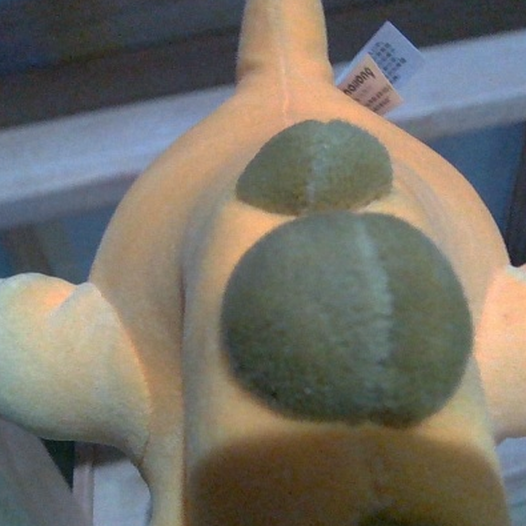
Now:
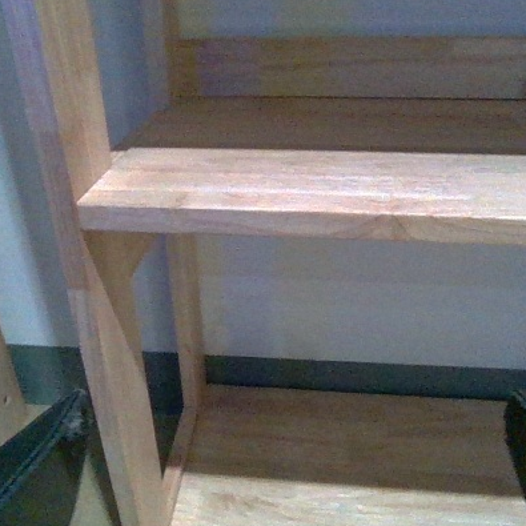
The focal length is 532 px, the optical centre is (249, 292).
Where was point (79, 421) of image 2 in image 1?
on the gripper
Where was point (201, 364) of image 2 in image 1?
hidden
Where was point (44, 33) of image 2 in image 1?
out of view
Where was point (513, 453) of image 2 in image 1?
on the gripper
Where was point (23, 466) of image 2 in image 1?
on the gripper
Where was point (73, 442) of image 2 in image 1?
on the gripper
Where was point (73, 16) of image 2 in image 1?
out of view
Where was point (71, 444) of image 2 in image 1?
on the gripper
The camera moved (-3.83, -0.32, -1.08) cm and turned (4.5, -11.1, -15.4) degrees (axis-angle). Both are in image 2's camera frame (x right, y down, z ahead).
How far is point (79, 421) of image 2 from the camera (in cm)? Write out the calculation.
In image 1: it moves with the camera, so can't triangulate
Depth by eye ≈ 9.4 cm
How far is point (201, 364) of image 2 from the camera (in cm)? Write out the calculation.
In image 1: hidden, so can't triangulate
Depth by eye ≈ 75.2 cm
